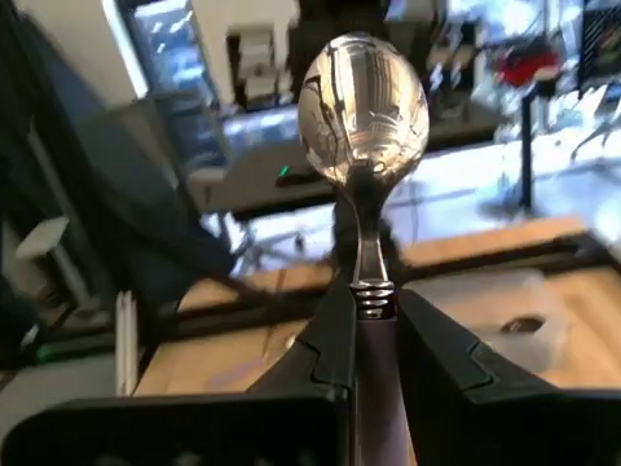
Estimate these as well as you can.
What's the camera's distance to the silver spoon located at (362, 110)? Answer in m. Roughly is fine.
roughly 0.10 meters
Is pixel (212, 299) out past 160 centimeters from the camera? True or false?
false
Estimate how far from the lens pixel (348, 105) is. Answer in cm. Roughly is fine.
roughly 10 centimeters
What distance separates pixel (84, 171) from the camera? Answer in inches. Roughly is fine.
roughly 23 inches
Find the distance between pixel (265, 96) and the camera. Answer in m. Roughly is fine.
roughly 0.33 meters
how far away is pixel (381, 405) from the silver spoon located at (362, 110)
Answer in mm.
roughly 68 millimeters
